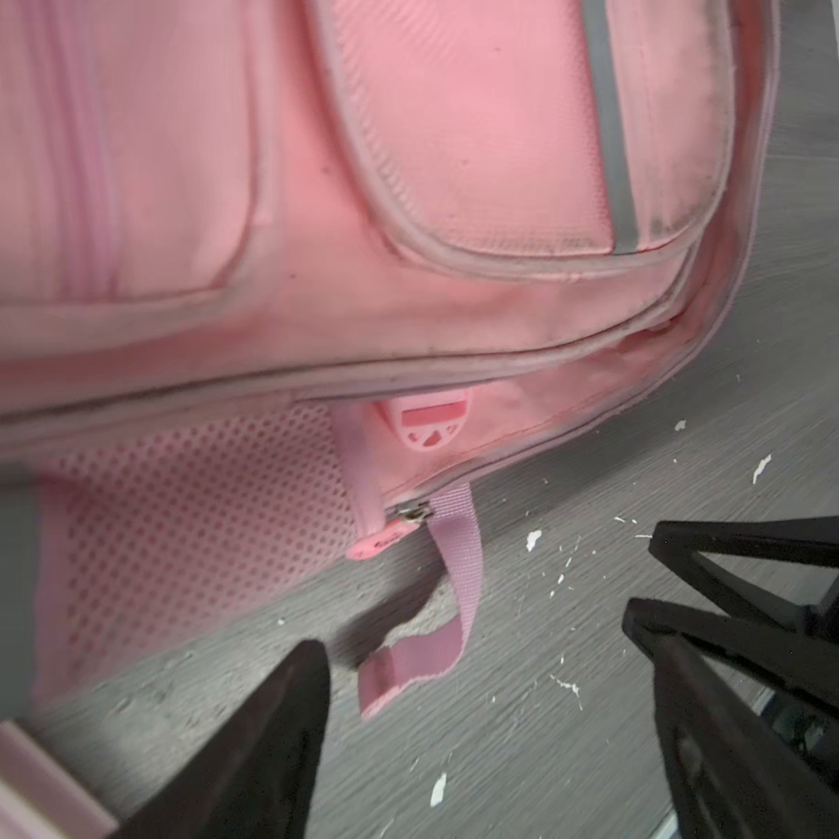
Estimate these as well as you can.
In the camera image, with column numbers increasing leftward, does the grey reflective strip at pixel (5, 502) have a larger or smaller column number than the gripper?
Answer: larger
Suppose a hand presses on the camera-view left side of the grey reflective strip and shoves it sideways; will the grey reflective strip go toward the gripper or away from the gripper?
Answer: toward the gripper
